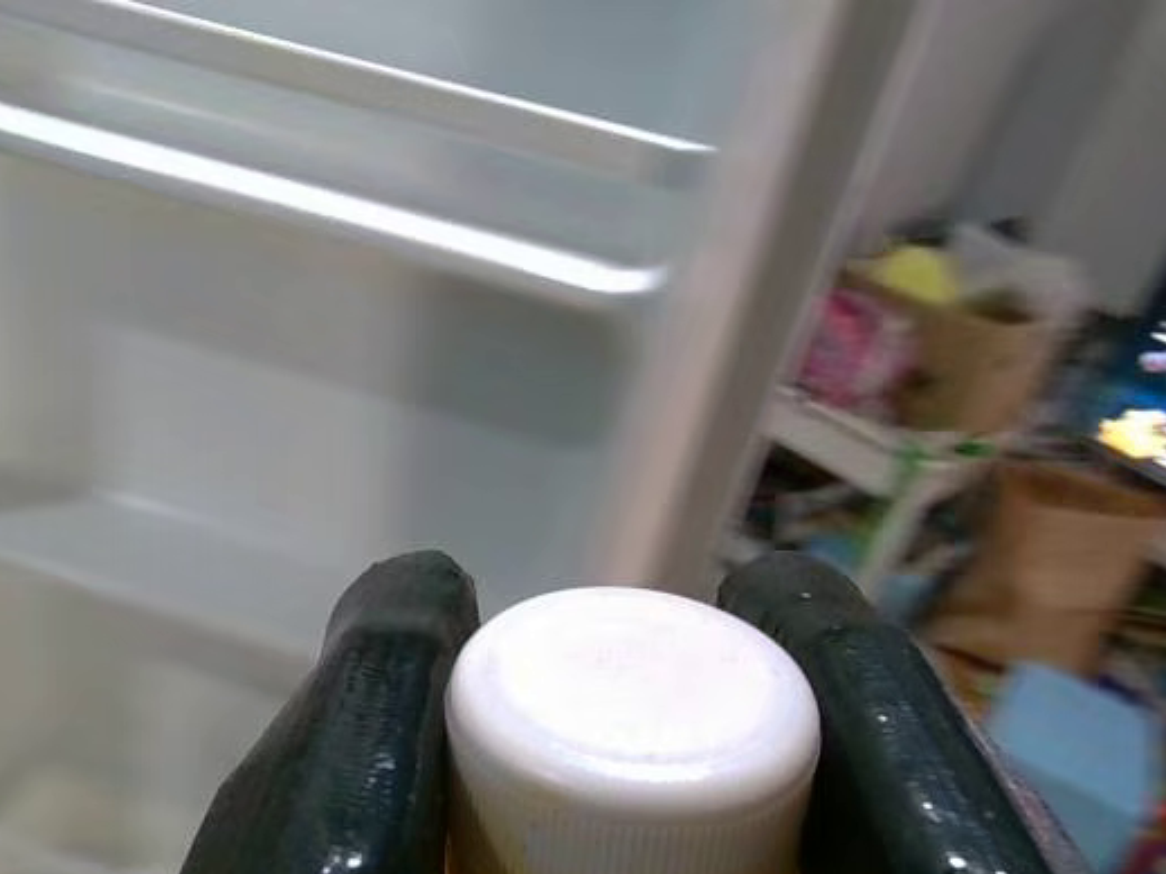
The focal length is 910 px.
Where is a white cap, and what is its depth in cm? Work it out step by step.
Pixel: (636, 731)
Endpoints: (452, 793), (807, 793)
Size in pixels = 807 − 452 = 355 px
True size ≈ 2.6 cm
Distance = focal length × true size ÷ size in pixels = 910 × 2.6 ÷ 355 = 6.7 cm
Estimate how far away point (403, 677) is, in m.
0.071
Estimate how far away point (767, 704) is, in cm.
6.8
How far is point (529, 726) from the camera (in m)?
0.064
